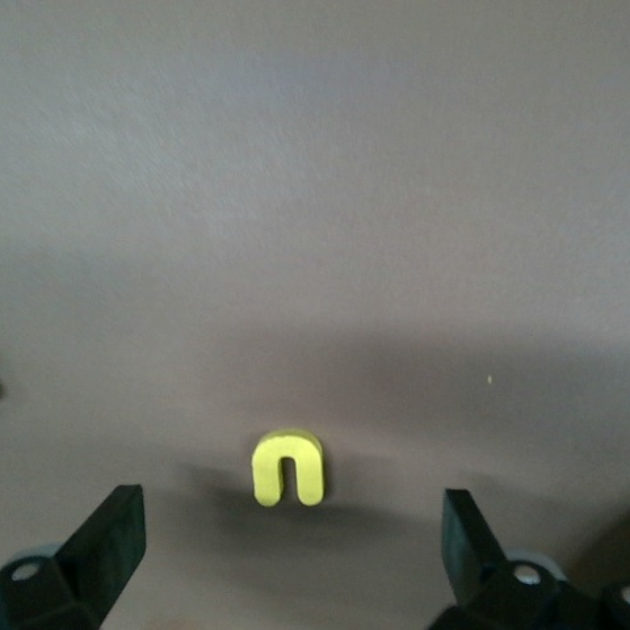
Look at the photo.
forward gap from fingertips along the tool axis to the yellow letter:
0.008 m
gripper centering move for the yellow letter:
Left 0.001 m, then up 0.016 m
